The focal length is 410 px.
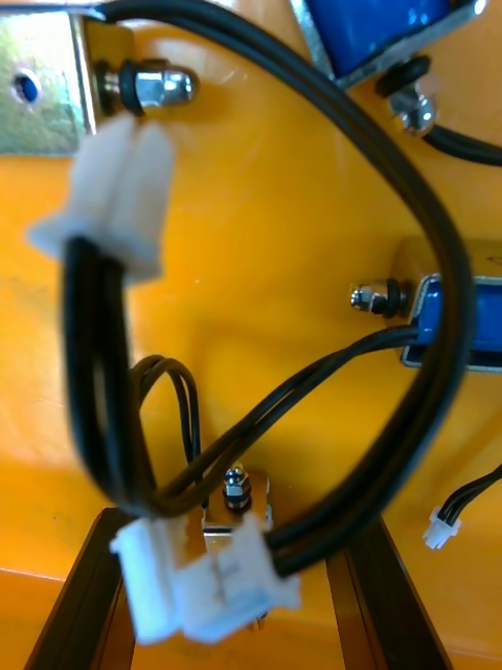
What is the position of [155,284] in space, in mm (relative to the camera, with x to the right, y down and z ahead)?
(-15, -7, 72)

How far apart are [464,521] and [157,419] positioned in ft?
0.251

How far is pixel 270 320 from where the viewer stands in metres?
0.073

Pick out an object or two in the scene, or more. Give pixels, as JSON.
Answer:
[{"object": "black cable", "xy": [217, 458]}]

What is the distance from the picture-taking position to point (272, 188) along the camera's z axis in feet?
0.202

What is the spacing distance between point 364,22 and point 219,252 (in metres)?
0.037

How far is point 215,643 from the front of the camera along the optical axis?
0.396 ft

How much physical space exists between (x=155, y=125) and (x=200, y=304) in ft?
0.096

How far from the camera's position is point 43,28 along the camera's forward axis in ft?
0.133

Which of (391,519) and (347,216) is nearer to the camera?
(347,216)

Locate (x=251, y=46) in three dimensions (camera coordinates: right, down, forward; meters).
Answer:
(0.001, -0.028, 0.041)

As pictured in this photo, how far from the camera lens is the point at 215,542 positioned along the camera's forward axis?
0.085 m

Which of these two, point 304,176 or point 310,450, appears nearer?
point 304,176

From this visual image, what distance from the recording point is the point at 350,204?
6.2 cm

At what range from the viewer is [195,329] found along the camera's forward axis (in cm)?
7.6

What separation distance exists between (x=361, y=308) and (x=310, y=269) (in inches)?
0.44

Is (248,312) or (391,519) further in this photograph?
(391,519)

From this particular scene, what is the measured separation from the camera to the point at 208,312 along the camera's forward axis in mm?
74
